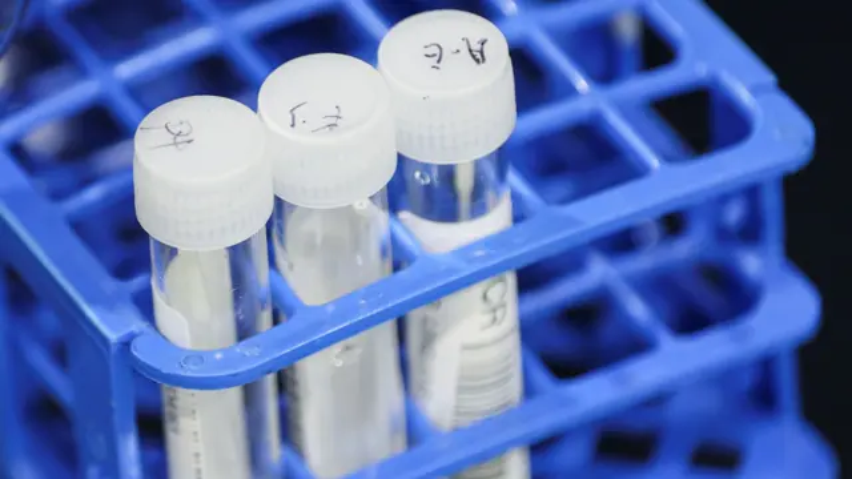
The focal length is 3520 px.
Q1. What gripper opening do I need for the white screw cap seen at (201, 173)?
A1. About 0.016 m.

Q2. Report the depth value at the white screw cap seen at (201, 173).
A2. About 0.410 m.

